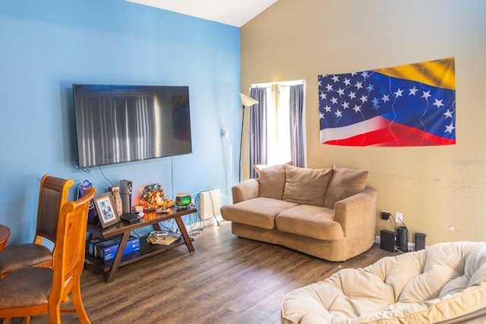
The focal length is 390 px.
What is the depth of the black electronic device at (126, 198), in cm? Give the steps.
Endpoints: (125, 179), (125, 213)
Physical size ≈ 33.9 cm
Size in the image = 213 - 179 = 34 px
Distance from the camera = focal length · physical size / size in the image = 390 · 33.9 / 34 = 388.9 cm
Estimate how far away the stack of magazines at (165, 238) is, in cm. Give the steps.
Endpoints: (147, 236), (180, 237)
Physical size ≈ 34.4 cm
Size in the image = √((180 - 147)² + (237 - 236)²) = 33 px
Distance from the camera = focal length · physical size / size in the image = 390 · 34.4 / 33 = 406.5 cm
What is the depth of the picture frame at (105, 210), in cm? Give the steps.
Endpoints: (100, 194), (111, 225)
Physical size ≈ 30.4 cm
Size in the image = √((111 - 100)² + (225 - 194)²) = 33 px
Distance from the camera = focal length · physical size / size in the image = 390 · 30.4 / 33 = 359.3 cm
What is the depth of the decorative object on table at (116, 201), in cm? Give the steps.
Endpoints: (113, 186), (119, 216)
Physical size ≈ 30.1 cm
Size in the image = √((119 - 113)² + (216 - 186)²) = 31 px
Distance from the camera = focal length · physical size / size in the image = 390 · 30.1 / 31 = 378.7 cm
